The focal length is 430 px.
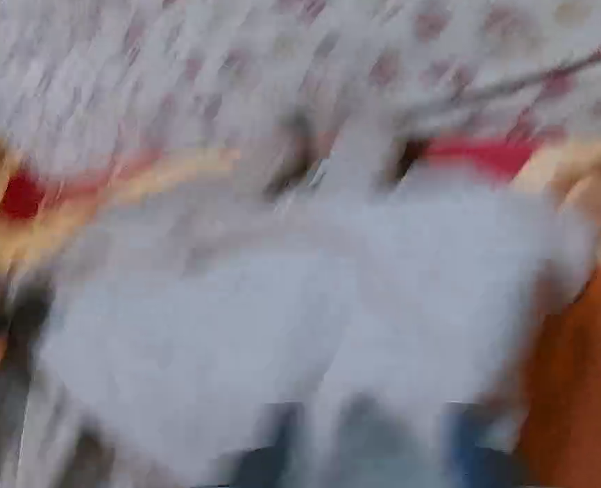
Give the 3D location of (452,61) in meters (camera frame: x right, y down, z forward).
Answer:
(0.117, -0.152, 0.311)

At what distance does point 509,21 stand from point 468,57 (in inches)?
1.87

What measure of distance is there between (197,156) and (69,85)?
0.301 m

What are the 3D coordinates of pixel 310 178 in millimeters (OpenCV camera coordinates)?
(7, -54, 347)

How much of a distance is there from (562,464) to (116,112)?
575 mm

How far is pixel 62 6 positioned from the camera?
20.10 inches

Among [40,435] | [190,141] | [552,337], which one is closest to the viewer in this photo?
[552,337]

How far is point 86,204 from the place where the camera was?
0.530 meters

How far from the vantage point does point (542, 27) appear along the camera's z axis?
268 mm

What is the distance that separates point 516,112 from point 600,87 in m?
0.075

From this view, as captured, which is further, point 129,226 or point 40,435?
point 129,226

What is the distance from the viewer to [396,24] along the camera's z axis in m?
0.324

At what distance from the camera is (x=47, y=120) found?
594 millimetres

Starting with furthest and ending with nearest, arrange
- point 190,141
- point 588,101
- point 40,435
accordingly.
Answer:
point 190,141 > point 588,101 > point 40,435

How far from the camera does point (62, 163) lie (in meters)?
0.595

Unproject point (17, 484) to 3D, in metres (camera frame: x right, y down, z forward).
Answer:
(-0.185, 0.137, 0.192)

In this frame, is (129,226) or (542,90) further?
(129,226)

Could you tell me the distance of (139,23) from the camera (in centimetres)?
45.9

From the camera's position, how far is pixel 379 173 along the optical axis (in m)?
0.277

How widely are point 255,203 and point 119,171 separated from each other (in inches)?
11.17

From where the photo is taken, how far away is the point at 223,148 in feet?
1.469

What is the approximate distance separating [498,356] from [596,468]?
69 millimetres

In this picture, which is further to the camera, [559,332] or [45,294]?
[45,294]
